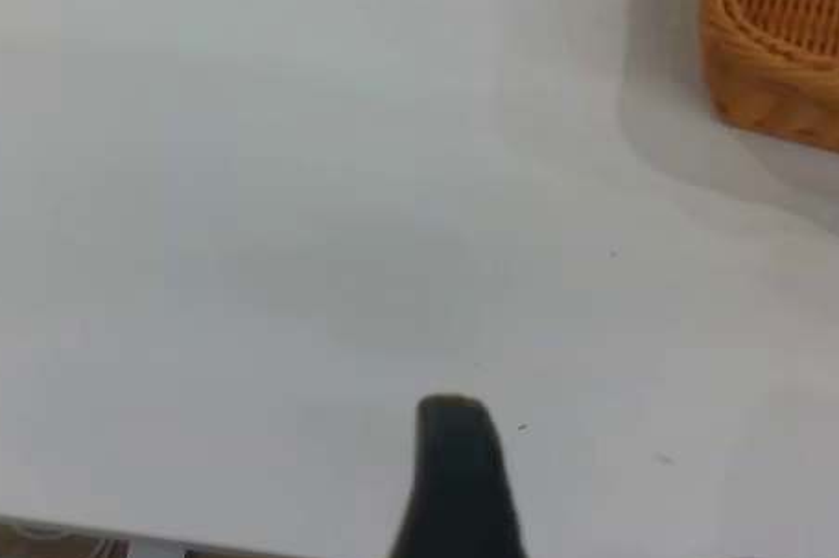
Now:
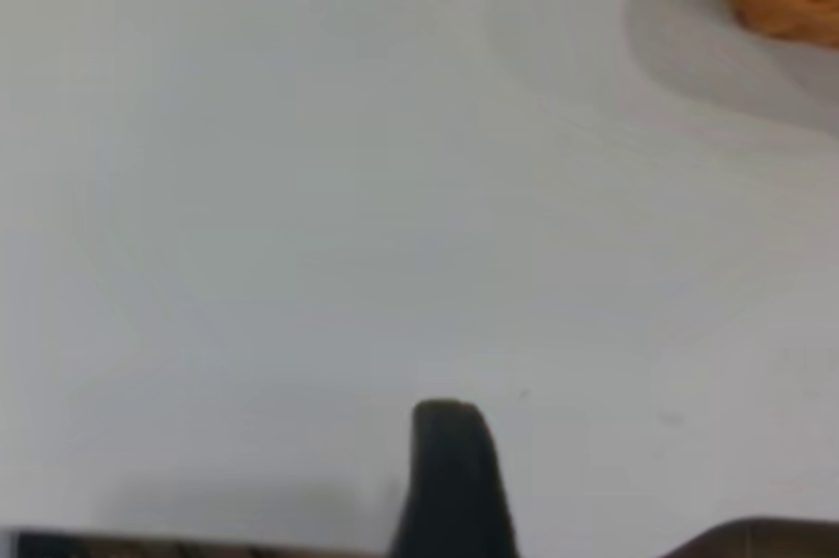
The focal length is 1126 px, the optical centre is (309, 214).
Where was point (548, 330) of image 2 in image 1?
[545, 372]
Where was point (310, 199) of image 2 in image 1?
[325, 240]
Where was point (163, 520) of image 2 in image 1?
[162, 527]
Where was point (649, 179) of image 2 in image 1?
[640, 244]
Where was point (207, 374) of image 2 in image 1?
[216, 391]
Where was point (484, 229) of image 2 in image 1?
[486, 277]
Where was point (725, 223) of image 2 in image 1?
[710, 287]
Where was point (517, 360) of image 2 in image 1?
[515, 397]
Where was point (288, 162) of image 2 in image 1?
[306, 207]
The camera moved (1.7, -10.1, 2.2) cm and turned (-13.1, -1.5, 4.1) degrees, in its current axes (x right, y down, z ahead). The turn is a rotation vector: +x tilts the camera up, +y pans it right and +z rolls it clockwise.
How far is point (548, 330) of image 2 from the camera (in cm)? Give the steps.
Same point in image 1: (545, 372)
Lens distortion: small
With the camera's turn undone = (545, 372) rotated by (13.1, 1.5, -4.1) degrees = (577, 95)
Parallax in y = 95 - 330 = -235 px
Pixels from centre = 95 - 214 = -119 px
Depth = (focal length × move down - pixels from centre × move ahead) / parallax = (1126 × (-10.1) - (-119) × 2.2) / (-235) = (-11372.6 - (-261.8)) / (-235) = -11110.8 / (-235) = 47.3 cm
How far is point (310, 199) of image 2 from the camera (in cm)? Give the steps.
Same point in image 1: (325, 240)
Lens distortion: small
With the camera's turn undone = (325, 240) rotated by (13.1, 1.5, -4.1) degrees = (348, -23)
Parallax in y = -23 - 199 = -222 px
Pixels from centre = -23 - 214 = -237 px
Depth = (focal length × move down - pixels from centre × move ahead) / parallax = (1126 × (-10.1) - (-237) × 2.2) / (-222) = (-11372.6 - (-521.4)) / (-222) = -10851.2 / (-222) = 48.9 cm
